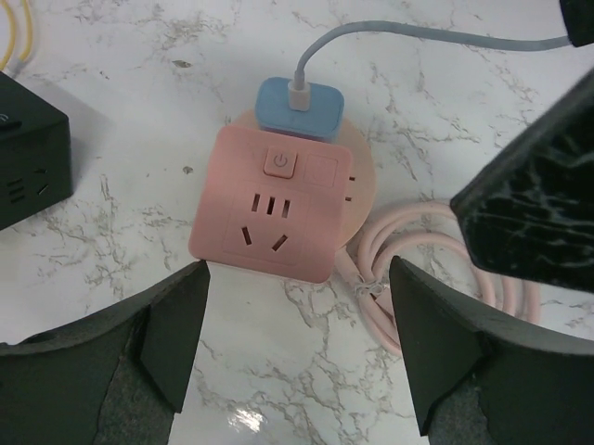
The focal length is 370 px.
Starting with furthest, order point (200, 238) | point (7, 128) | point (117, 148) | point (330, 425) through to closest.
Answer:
point (117, 148) → point (330, 425) → point (7, 128) → point (200, 238)

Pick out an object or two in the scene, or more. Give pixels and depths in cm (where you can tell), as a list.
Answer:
- socket (269, 218): 14.8 cm
- black cube (28, 158): 19.1 cm
- grey cable (418, 35)
- blue plug (299, 109): 17.5 cm

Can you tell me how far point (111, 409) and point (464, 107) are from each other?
26.7 centimetres

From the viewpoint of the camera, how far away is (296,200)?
0.15 meters

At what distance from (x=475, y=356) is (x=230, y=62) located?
0.25 meters

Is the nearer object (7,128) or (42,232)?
(7,128)

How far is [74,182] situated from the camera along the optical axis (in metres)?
0.24

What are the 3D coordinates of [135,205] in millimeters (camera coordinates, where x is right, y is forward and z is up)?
(-110, 238, 12)

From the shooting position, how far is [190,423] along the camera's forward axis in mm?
213

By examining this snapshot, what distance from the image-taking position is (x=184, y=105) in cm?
25.3

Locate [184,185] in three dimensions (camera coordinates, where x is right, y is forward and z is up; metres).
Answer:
(-0.078, 0.241, 0.025)

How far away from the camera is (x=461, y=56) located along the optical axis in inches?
10.36

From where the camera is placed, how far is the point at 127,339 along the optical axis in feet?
0.27

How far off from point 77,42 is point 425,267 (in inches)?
11.49

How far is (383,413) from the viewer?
8.50 inches

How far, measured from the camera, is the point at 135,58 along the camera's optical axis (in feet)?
0.85

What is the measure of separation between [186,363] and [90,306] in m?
0.14

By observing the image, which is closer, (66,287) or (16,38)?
(66,287)
